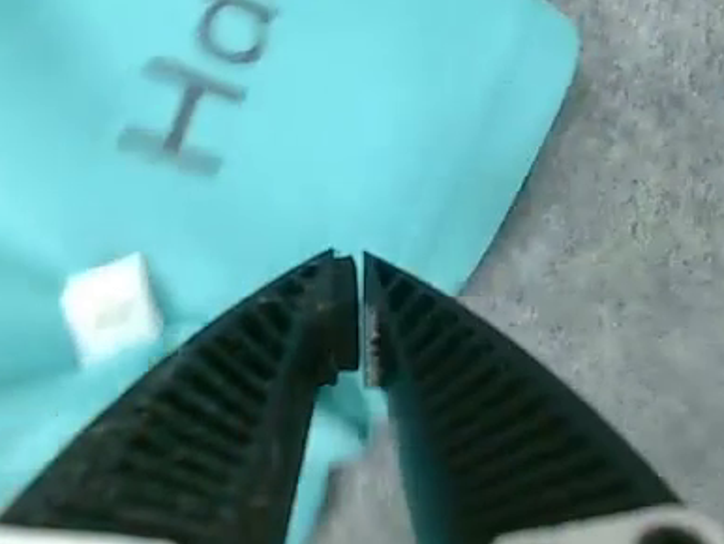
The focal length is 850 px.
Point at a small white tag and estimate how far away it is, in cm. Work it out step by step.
Pixel: (107, 302)
Edges: (68, 324), (151, 294)
Apparent size = √((151 − 68)² + (324 − 294)²) = 88 px
Physical size ≈ 1.6 cm
Distance from the camera = focal length × physical size / apparent size = 850 × 1.6 / 88 = 15.5 cm
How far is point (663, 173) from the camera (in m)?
0.194
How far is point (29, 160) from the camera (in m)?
0.155
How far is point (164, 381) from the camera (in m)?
0.100
